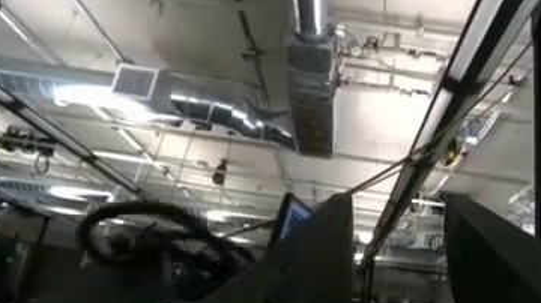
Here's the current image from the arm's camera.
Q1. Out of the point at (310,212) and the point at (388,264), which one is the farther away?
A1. point at (388,264)

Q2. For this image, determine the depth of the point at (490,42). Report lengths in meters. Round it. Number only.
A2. 1.89

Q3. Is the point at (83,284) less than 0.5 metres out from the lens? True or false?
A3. True

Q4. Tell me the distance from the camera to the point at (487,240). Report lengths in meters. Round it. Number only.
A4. 0.08

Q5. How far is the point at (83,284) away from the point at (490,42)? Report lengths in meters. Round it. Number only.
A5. 1.96

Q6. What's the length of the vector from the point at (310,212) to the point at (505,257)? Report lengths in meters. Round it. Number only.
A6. 1.22

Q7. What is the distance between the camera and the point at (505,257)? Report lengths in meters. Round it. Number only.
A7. 0.07

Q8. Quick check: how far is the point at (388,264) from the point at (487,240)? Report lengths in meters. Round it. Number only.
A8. 6.02

